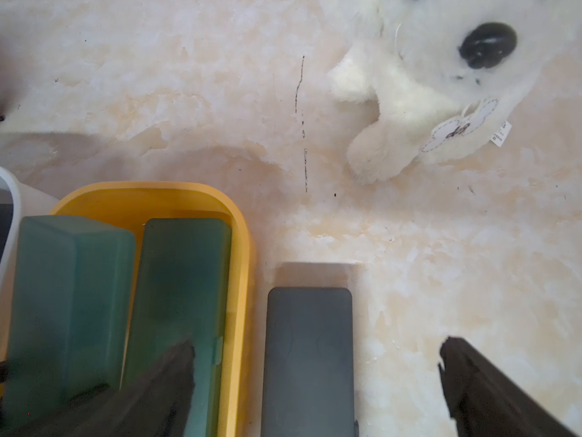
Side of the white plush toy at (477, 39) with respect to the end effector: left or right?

Right

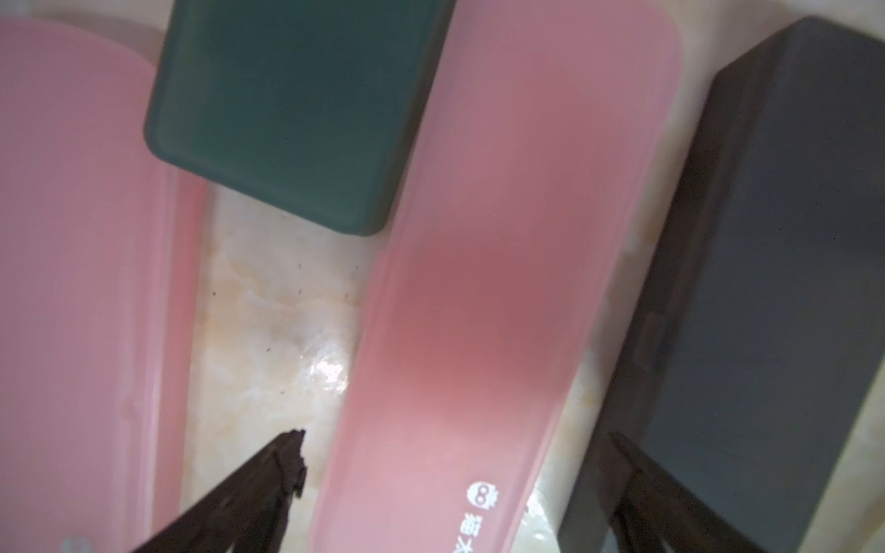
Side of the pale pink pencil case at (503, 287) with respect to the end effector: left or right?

Right

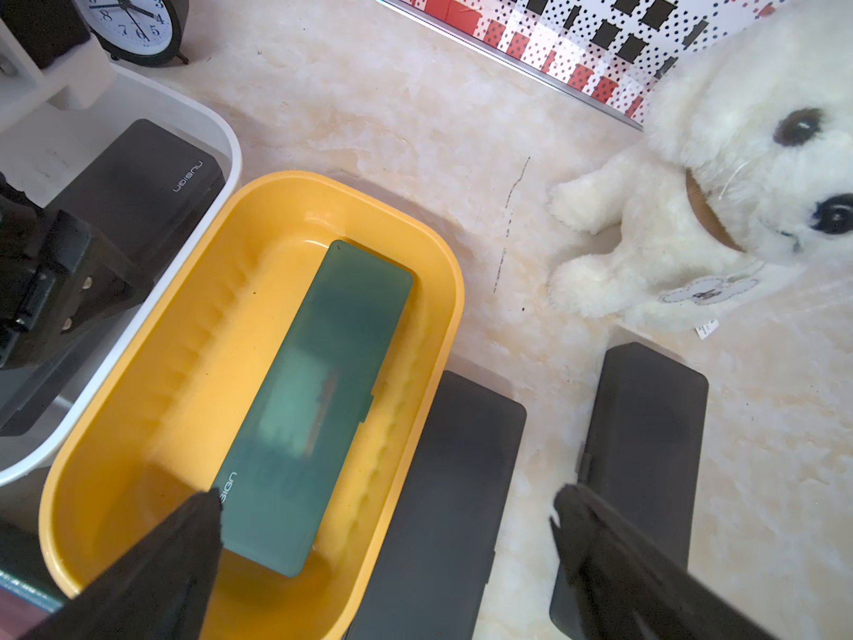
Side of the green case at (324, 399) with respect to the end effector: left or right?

Left

